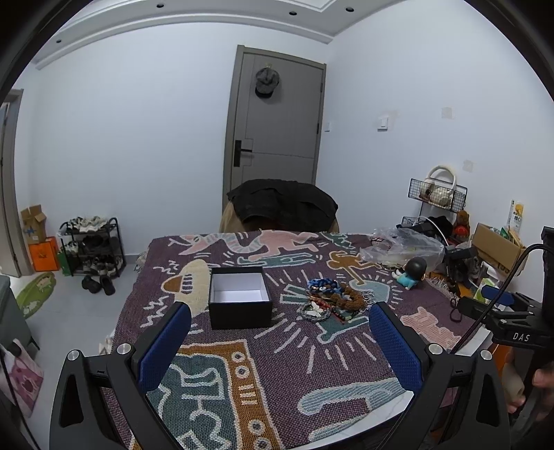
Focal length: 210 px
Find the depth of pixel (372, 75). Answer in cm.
About 107.9 centimeters
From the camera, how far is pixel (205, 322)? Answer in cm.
About 34.6 centimeters
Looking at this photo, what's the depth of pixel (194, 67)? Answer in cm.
About 126.0 centimeters
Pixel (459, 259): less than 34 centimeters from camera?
No
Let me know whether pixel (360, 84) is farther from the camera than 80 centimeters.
Yes
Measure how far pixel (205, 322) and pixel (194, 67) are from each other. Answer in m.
About 1.954 meters
